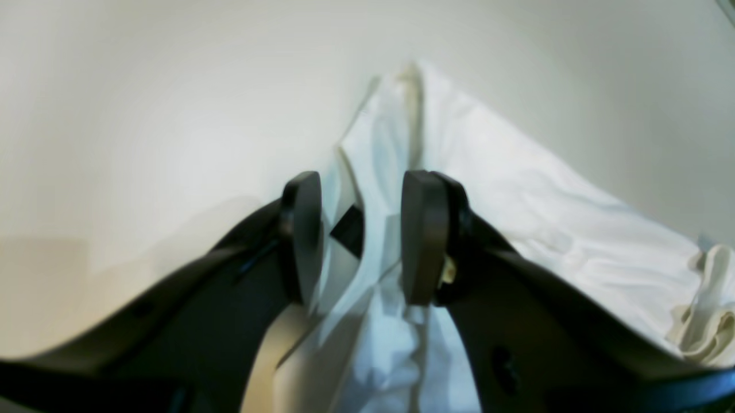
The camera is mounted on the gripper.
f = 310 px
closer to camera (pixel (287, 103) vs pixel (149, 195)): pixel (149, 195)
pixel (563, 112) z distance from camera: 22.6 centimeters
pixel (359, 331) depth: 15.7 centimeters
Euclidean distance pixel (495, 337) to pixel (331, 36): 17.3 centimeters
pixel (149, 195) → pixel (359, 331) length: 11.7 centimeters
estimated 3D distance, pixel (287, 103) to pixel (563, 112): 19.4 centimeters
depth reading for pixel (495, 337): 7.6 centimeters
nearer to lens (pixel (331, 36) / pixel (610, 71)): pixel (331, 36)
